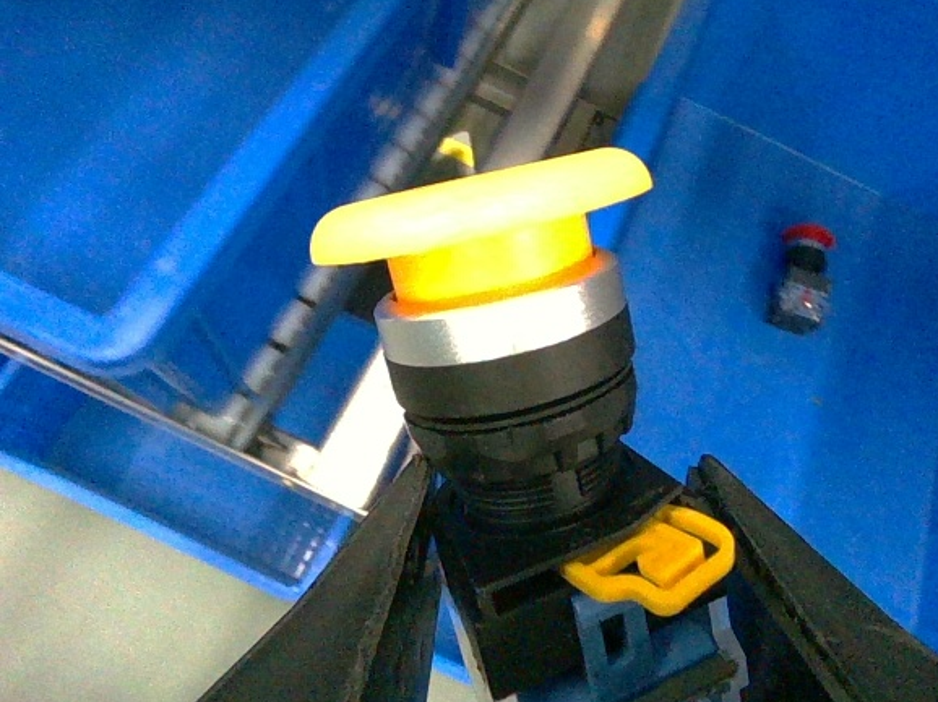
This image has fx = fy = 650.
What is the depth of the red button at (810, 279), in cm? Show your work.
Physical size ≈ 3.6 cm
Edges: (782, 275), (832, 283)
Size in pixels = √((832 − 782)² + (283 − 275)²) = 51 px
Depth = focal length × physical size ÷ size in pixels = 650 × 3.6 ÷ 51 = 45.9 cm
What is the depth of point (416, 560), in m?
0.076
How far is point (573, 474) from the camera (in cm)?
7.8
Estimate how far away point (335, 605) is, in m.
0.068
